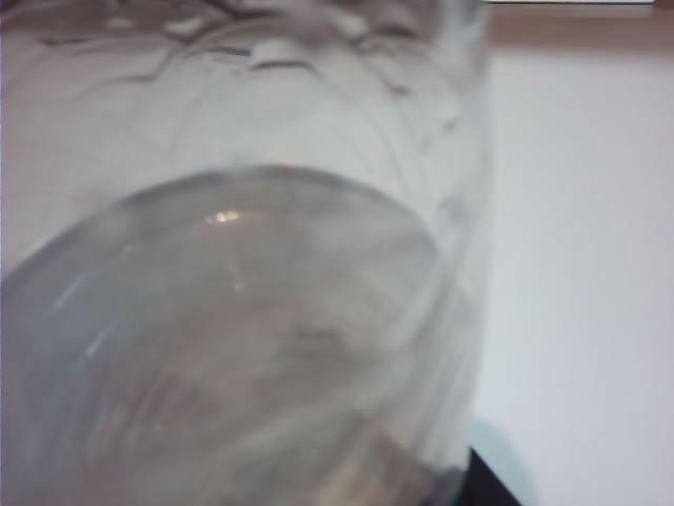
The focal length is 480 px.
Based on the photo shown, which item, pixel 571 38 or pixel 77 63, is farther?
pixel 77 63

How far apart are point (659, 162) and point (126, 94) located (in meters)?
0.420

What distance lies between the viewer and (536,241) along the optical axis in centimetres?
23.1

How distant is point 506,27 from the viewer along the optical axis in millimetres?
419

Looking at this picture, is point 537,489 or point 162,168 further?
point 162,168

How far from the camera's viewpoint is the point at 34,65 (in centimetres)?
44.3

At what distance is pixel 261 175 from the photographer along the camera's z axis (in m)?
0.405

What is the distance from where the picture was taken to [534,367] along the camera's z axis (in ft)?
0.604

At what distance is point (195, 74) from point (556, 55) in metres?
0.318

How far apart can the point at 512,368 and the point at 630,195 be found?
4.86 inches

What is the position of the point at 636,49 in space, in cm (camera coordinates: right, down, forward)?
(21.7, -15.0, 35.5)

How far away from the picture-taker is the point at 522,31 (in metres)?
0.408

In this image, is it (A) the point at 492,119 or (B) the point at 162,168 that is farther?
(B) the point at 162,168

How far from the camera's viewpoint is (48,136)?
405mm

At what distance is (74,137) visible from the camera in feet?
1.337

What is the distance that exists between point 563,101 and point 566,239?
0.442 feet

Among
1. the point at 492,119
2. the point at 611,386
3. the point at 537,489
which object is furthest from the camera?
the point at 492,119

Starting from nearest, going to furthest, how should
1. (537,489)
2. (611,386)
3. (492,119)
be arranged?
(537,489), (611,386), (492,119)

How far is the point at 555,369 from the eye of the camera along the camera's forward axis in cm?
18.2

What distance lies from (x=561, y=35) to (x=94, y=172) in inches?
15.59

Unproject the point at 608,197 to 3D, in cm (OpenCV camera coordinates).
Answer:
(13.5, -2.7, 24.5)

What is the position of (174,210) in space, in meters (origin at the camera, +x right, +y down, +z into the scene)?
(-0.133, -0.033, 0.379)

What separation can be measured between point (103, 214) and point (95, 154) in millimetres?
65
